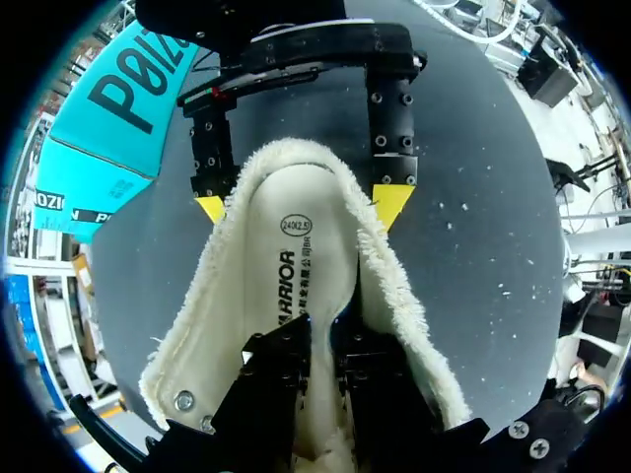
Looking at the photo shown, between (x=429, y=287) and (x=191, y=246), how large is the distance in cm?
18.5

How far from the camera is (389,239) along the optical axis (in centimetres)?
12.6

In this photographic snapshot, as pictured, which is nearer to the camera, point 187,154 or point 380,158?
point 380,158

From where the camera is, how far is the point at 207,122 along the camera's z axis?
0.285 feet

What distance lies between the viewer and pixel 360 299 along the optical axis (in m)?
0.099

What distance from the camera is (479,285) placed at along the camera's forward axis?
0.370 feet

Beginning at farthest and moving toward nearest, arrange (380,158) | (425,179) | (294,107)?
(294,107), (425,179), (380,158)

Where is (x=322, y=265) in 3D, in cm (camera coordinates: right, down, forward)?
(0.1, 1.1, 10.2)

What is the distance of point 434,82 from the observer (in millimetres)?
127

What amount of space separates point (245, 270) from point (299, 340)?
45 millimetres

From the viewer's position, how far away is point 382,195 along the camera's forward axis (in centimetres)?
9.0

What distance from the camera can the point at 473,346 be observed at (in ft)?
0.357

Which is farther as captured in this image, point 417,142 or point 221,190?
point 417,142

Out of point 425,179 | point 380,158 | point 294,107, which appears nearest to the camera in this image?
point 380,158

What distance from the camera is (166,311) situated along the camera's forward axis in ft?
0.509

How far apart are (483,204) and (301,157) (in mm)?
130

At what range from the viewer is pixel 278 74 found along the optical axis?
0.073 meters

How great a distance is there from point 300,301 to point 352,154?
0.102m

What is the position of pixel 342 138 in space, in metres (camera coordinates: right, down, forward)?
(0.016, -0.075, 0.137)

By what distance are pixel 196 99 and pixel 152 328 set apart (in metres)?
0.225

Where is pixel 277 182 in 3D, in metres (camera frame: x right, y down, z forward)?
(-0.022, -0.030, 0.101)

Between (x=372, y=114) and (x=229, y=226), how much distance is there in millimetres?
82
